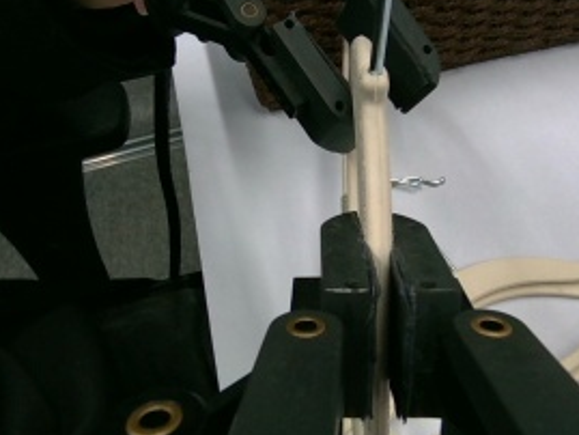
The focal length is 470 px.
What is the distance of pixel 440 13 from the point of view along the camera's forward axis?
325 mm

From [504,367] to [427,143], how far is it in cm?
28.0

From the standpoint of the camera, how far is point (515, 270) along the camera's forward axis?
24.4 cm

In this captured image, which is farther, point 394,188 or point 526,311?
point 394,188

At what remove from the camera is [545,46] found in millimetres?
367

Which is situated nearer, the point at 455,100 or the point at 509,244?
the point at 509,244

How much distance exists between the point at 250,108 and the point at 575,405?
0.346 m

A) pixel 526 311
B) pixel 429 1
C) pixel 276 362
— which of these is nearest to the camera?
pixel 276 362

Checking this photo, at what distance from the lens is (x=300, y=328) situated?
0.073 metres

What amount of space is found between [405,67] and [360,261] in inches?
3.30

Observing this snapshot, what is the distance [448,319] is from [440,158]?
9.97 inches

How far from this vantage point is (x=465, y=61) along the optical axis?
0.363 metres

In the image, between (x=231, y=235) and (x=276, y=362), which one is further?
(x=231, y=235)

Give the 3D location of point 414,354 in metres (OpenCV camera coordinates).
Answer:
(0.021, 0.023, 0.077)

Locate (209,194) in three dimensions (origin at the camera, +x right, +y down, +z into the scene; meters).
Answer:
(-0.052, -0.015, 0.317)

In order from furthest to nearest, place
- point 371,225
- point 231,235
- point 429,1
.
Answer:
point 429,1 > point 231,235 > point 371,225

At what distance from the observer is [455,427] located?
0.071 m

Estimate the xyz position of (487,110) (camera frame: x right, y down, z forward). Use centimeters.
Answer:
(14.6, -7.8, 33.4)

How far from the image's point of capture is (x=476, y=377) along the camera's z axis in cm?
6.0

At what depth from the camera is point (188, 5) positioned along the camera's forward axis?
13.7 cm

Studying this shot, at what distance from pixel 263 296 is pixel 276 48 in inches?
6.00

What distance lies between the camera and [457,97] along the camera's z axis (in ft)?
1.141

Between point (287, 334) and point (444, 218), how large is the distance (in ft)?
0.747
